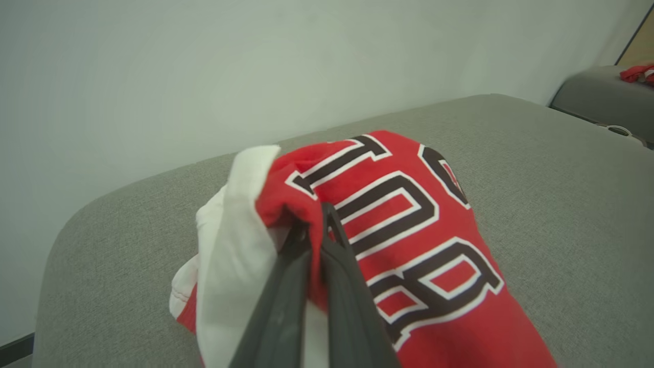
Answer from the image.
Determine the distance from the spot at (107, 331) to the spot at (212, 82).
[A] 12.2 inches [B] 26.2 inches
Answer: [A] 12.2 inches
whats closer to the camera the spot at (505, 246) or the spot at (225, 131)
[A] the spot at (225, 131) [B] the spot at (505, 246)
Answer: [B] the spot at (505, 246)
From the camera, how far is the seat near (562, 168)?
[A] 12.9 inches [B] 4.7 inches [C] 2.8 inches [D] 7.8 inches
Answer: [A] 12.9 inches
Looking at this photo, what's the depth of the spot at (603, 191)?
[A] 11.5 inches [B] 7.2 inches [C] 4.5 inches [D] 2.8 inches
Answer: [A] 11.5 inches
